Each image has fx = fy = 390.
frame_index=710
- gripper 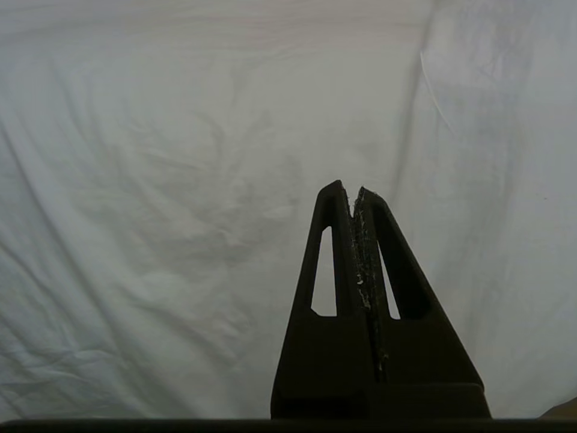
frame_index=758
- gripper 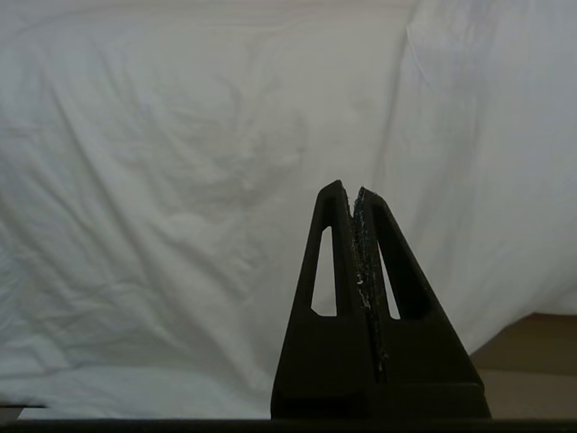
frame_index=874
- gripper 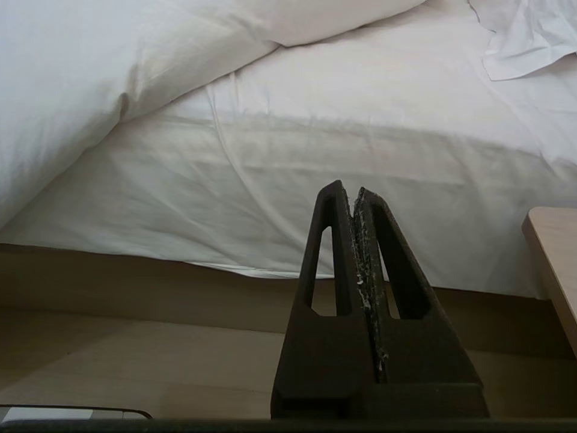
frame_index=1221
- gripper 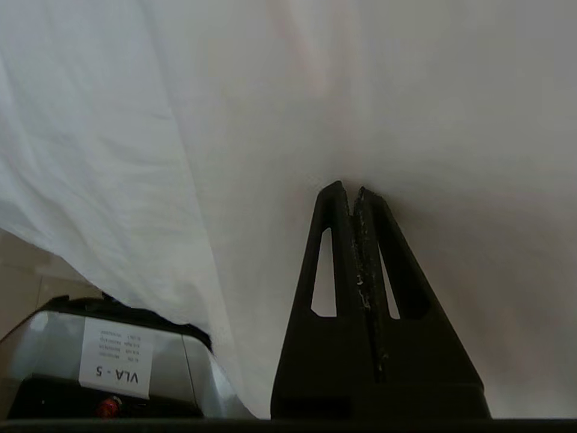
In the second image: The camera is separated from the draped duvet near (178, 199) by forty-one centimetres.
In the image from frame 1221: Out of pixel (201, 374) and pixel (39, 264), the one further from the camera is pixel (39, 264).
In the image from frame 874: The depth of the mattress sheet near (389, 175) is forty-two centimetres.
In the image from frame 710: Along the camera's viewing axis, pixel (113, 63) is thirty-eight centimetres out.
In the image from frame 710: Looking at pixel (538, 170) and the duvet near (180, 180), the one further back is the duvet near (180, 180).
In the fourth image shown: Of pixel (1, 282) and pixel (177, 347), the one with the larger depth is pixel (1, 282).
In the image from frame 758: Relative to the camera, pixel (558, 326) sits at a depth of sixty-five centimetres.
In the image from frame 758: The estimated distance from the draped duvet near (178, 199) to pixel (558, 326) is sixty-eight centimetres.
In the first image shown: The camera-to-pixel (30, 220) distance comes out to thirty-six centimetres.
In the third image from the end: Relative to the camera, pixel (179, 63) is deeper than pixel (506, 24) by eight centimetres.
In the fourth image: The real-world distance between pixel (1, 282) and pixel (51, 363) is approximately forty-six centimetres.
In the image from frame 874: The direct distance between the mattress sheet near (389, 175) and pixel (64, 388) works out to seventy-six centimetres.
